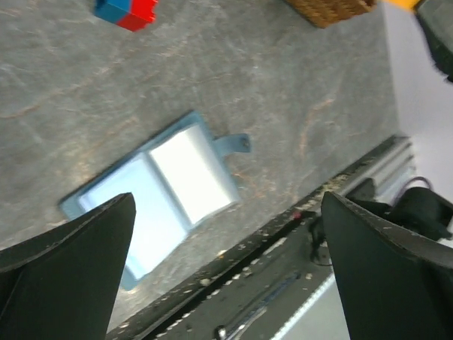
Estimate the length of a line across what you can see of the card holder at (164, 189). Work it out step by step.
Actual span ≈ 9.8 cm
Edge pixels: (135, 148), (195, 225)
Span in pixels = sqrt((195 - 135)^2 + (225 - 148)^2) = 98 px
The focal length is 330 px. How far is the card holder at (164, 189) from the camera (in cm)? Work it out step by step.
Distance from the camera = focal length * actual span / span in pixels = 330 * 9.8 / 98 = 33.0 cm
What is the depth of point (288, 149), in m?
0.448
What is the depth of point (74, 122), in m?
0.267
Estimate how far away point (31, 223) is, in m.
0.247
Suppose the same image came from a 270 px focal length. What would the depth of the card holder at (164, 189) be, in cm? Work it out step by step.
Distance from the camera = focal length * actual span / span in pixels = 270 * 9.8 / 98 = 27.0 cm
